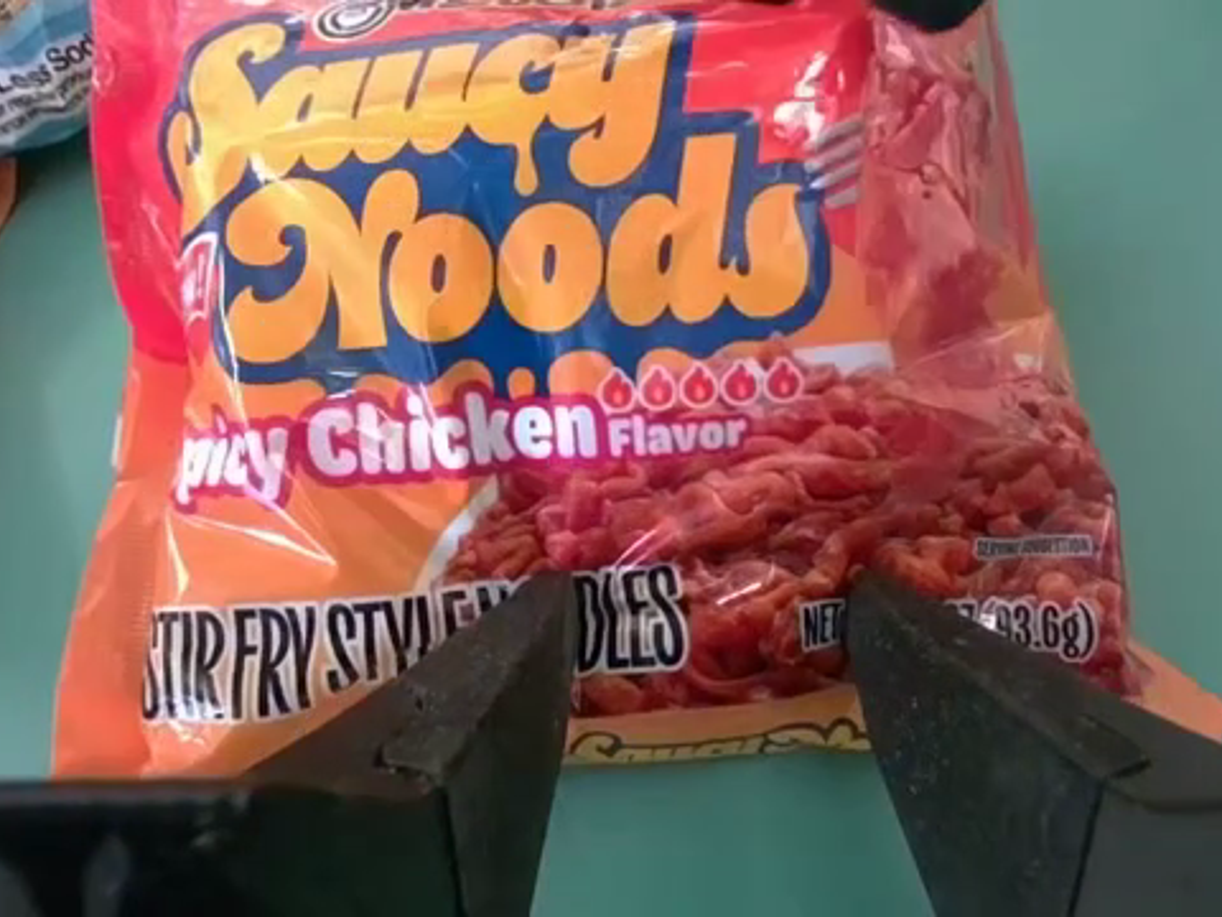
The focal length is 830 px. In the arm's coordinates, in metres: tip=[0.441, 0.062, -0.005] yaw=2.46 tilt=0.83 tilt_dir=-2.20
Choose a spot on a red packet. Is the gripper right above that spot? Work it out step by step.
Red packet: at (579, 383)
Going straight down, the gripper lands at: (714, 610)
Gap right in the image ~ -0.016 m
Gap up in the image ~ 0.023 m
Image right, in the arm's axes = (cos(yaw), sin(yaw)) = (cos(2.46), sin(2.46)) = (-0.777, 0.630)
Image up, in the arm's axes = (-sin(yaw), cos(yaw)) = (-0.630, -0.777)
Move = gap right * image right + gap up * image up = -0.016 * (-0.777, 0.630) + 0.023 * (-0.630, -0.777) = (-0.002, -0.028) m
Target = tip + move = (0.441, 0.062) + (-0.002, -0.028) = (0.439, 0.034) m
Distance to move = sqrt((-0.002)**2 + (-0.028)**2) = 0.028 m
Lined up (within 0.02 m)? 0.028 >= 0.02, so no
